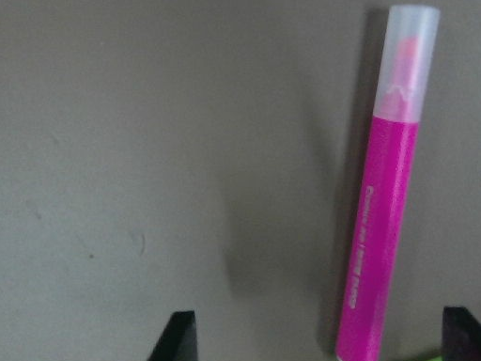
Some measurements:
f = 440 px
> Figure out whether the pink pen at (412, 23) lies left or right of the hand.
right
